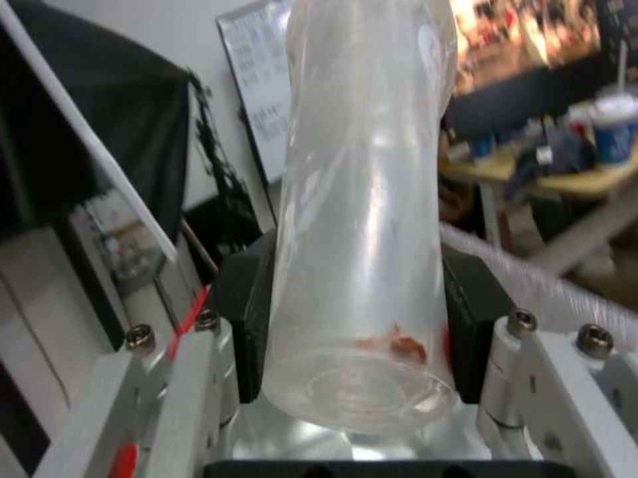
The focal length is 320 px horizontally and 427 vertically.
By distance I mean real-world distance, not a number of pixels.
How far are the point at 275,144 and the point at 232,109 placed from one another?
359 mm

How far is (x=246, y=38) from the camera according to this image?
2.187 m

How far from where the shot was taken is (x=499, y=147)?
1.193 meters

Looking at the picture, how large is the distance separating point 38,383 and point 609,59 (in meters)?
1.684

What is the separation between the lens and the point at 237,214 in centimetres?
188.0

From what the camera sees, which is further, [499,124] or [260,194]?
[260,194]

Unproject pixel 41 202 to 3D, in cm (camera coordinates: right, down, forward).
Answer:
(-71.5, -7.5, 82.2)

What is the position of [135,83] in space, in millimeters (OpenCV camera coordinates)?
(-578, -372, 1004)

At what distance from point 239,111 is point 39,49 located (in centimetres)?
154.6

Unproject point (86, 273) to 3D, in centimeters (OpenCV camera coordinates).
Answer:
(-82.4, 8.4, 112.8)

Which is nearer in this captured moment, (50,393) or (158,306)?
(50,393)

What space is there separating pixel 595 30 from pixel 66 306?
66.46 inches

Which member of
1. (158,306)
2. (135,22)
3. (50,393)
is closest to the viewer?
(50,393)

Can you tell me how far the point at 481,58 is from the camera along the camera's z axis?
42.04 inches

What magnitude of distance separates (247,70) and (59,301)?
1.653 meters

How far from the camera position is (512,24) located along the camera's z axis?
39.66 inches

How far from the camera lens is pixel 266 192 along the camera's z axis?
2469 mm

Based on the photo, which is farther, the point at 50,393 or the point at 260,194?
the point at 260,194

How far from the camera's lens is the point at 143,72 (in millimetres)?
1020

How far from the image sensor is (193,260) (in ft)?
8.400

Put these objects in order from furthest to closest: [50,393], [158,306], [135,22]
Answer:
[135,22], [158,306], [50,393]

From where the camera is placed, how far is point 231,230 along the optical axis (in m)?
1.943

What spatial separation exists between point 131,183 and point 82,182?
0.161 metres
